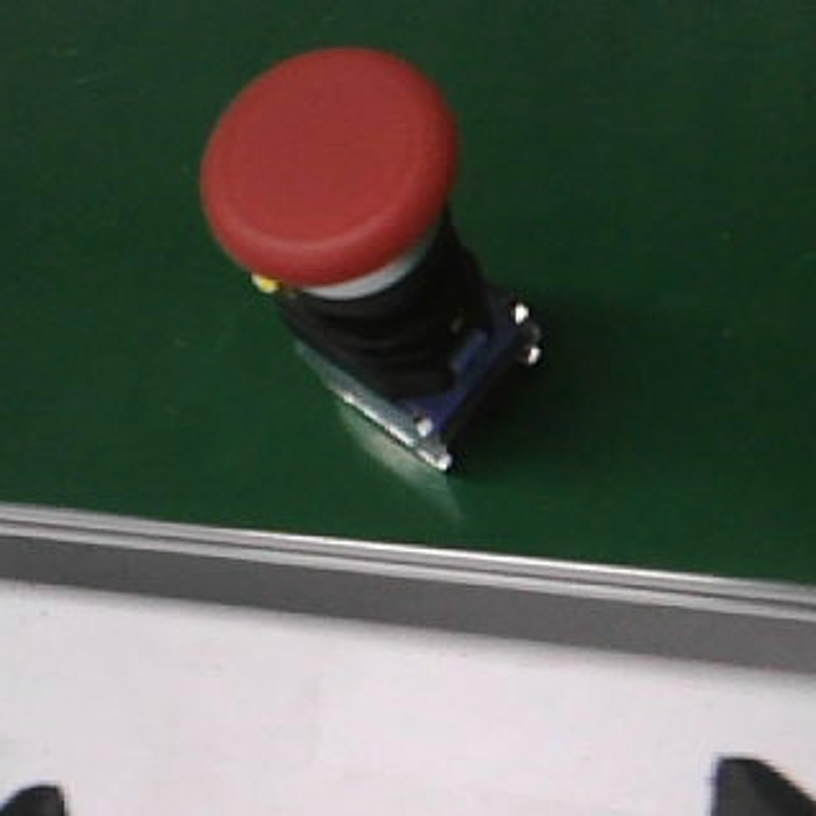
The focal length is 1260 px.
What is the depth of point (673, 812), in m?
0.277
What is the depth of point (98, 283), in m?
0.275
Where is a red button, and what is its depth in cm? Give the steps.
Pixel: (329, 157)
Edges: (204, 166), (455, 166)
Span in pixels = 455 - 204 = 251 px
Physical span ≈ 3.6 cm
Depth = focal length * physical span / span in pixels = 1260 * 3.6 / 251 = 18.1 cm
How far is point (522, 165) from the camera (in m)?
0.258
